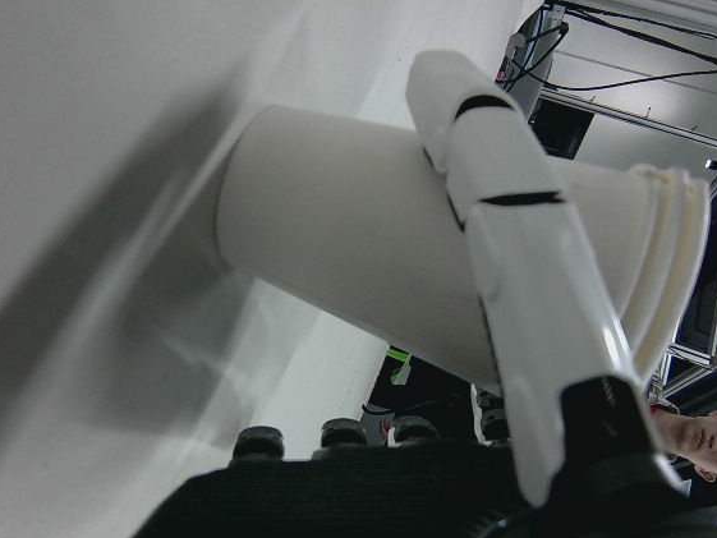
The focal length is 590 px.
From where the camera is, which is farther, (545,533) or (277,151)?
(277,151)

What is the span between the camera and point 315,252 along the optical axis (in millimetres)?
157

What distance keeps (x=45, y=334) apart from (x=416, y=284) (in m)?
0.080

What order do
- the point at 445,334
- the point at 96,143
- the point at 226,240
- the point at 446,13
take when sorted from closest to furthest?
the point at 96,143 → the point at 445,334 → the point at 226,240 → the point at 446,13

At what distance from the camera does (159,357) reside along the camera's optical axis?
0.167 metres

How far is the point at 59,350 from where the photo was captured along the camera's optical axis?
0.124 m

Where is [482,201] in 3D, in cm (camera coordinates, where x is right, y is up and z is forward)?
(2.1, 1.1, 9.9)

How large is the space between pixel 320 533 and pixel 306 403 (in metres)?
0.279

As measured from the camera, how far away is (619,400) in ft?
0.252

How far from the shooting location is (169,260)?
0.507 feet

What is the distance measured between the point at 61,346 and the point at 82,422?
0.086 feet

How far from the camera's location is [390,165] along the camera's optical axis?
152mm

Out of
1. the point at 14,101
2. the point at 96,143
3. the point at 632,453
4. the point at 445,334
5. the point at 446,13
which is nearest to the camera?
the point at 632,453

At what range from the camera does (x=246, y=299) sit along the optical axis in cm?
21.4

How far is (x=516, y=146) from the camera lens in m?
0.104

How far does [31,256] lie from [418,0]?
24.7cm

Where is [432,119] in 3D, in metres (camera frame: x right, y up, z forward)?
(0.016, 0.031, 0.125)

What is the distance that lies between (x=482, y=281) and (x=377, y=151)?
7.0 cm

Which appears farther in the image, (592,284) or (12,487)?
(12,487)

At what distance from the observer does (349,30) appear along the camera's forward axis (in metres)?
0.222

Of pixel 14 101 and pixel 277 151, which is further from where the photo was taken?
pixel 277 151

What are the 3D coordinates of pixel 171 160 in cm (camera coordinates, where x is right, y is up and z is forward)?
(-4.4, 2.6, 14.1)

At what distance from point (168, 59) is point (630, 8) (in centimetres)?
100.7
